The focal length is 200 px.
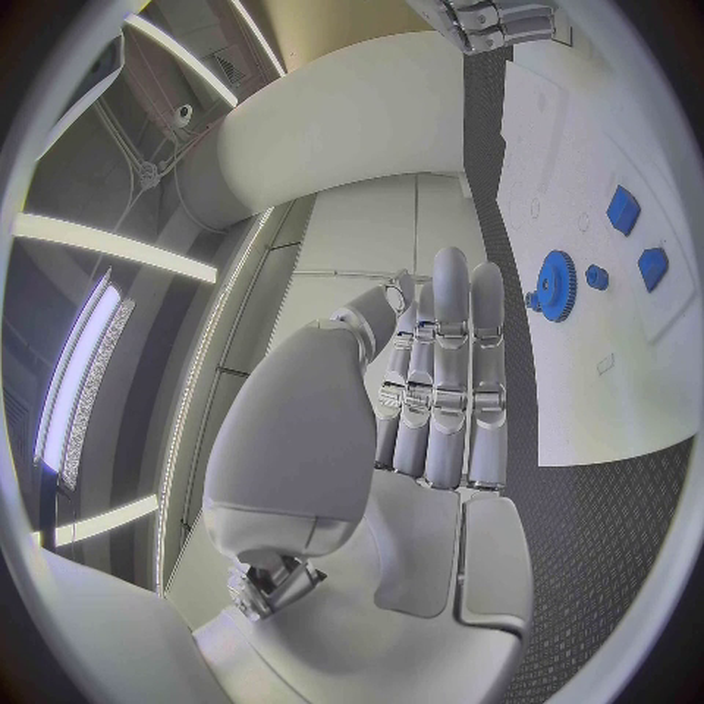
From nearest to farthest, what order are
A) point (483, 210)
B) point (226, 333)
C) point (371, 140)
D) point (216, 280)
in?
point (483, 210) → point (371, 140) → point (216, 280) → point (226, 333)

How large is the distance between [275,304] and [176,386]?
1.072 metres

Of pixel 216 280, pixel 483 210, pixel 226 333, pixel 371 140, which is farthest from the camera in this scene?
pixel 226 333

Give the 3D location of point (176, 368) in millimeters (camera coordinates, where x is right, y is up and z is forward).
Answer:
(-1358, -85, 1161)

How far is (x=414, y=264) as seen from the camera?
1336 millimetres

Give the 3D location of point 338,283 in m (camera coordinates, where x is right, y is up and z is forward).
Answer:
(-0.130, 0.420, 1.439)

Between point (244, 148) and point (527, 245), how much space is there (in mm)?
1737

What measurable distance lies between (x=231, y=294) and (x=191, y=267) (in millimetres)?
747

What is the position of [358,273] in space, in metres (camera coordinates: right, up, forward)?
(0.021, 0.475, 1.415)

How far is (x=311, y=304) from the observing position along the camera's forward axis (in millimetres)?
1444

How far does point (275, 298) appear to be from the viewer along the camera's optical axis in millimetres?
1871

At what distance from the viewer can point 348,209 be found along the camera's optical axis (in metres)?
1.608

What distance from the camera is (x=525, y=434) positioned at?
0.226 metres

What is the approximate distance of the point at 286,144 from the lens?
1.077 m

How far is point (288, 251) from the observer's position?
199.8 cm

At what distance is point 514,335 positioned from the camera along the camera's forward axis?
0.925 ft

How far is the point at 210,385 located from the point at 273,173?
5.480 ft

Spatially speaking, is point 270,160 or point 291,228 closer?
point 270,160

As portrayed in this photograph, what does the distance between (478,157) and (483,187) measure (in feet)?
0.251

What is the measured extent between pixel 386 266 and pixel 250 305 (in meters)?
1.454

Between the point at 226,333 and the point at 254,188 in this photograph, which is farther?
the point at 226,333

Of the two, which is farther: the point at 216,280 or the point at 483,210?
the point at 216,280

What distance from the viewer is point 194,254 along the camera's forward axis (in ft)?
4.738
